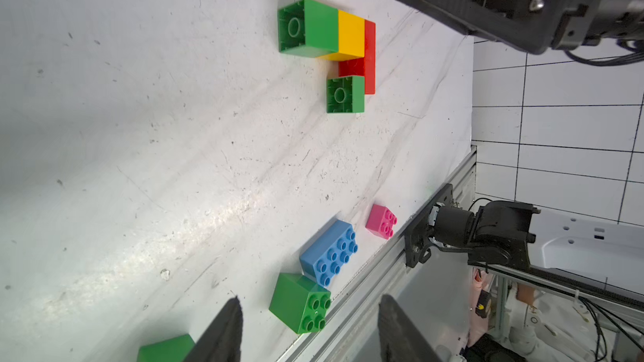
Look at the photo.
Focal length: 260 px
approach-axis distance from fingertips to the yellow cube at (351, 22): 19.0cm
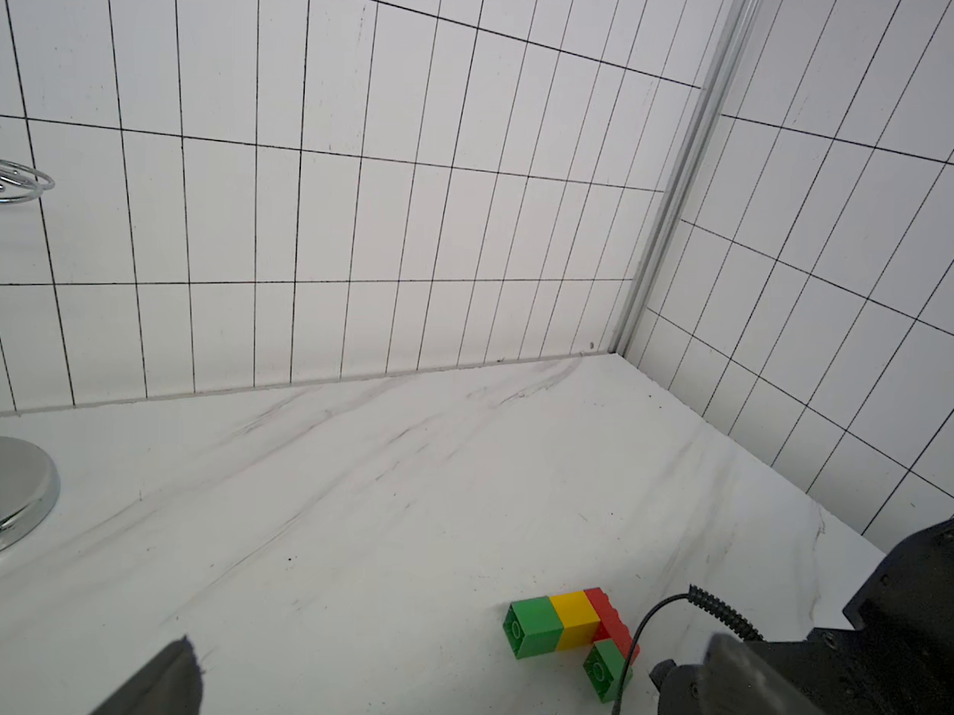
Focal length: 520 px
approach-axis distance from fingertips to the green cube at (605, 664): 21.2cm
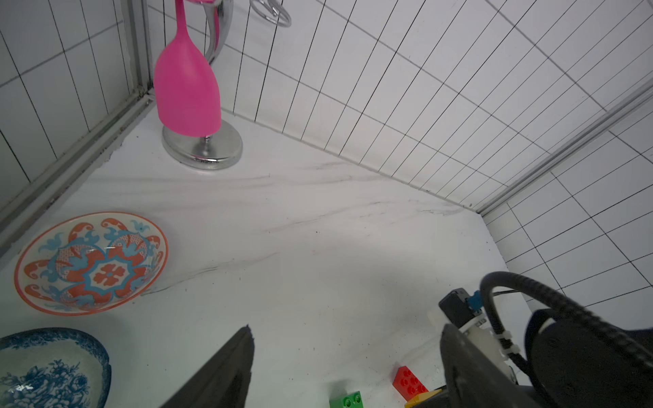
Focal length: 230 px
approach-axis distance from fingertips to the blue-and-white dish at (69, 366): 7.7cm
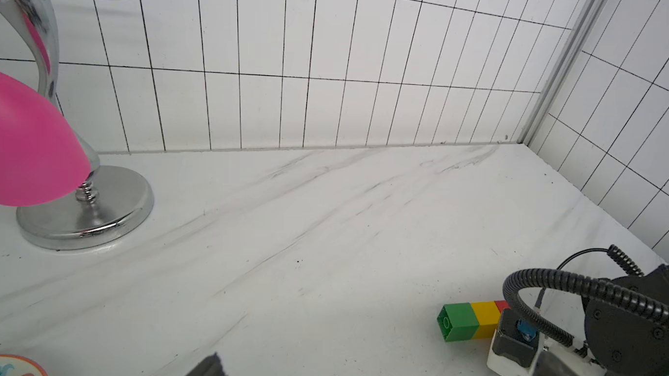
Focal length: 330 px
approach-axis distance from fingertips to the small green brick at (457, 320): 23.0cm
